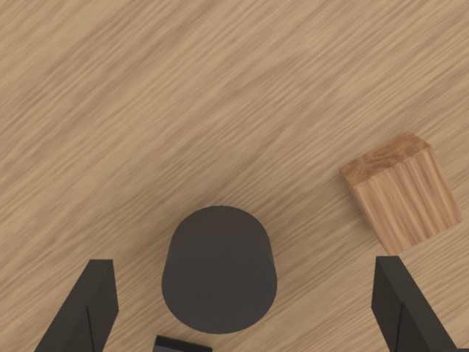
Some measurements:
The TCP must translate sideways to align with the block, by 0.068 metres to the right.
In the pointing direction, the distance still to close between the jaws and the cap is 0.057 metres.
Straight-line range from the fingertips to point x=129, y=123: 0.106 metres.
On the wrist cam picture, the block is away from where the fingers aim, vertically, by 0.004 metres up.
